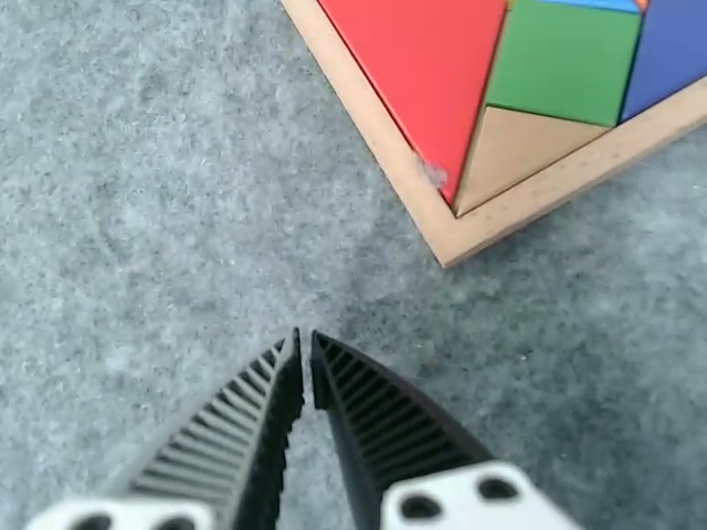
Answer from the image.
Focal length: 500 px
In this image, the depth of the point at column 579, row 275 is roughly 140 mm.
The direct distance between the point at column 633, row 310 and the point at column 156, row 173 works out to 159 mm.
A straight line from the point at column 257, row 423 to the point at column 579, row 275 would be 97 mm long.
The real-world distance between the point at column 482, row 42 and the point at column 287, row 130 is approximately 68 mm.
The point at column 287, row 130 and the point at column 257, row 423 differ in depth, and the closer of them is the point at column 257, row 423.
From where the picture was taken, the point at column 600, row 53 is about 142 mm away.
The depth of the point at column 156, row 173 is 179 mm.
